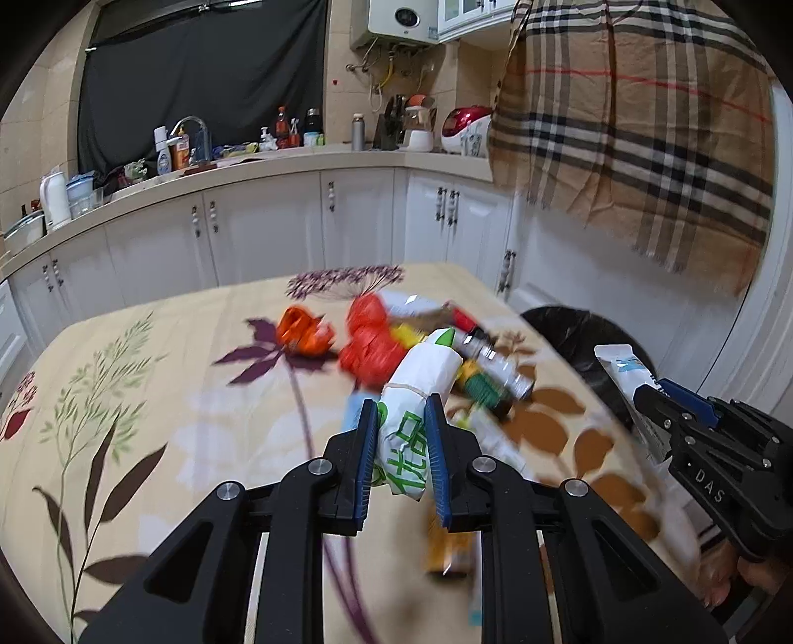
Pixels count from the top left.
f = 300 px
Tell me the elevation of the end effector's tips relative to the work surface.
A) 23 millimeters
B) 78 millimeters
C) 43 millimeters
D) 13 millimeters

B

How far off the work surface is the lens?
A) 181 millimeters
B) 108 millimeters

A

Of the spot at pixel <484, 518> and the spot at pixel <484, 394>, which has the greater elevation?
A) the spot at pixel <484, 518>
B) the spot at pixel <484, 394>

A

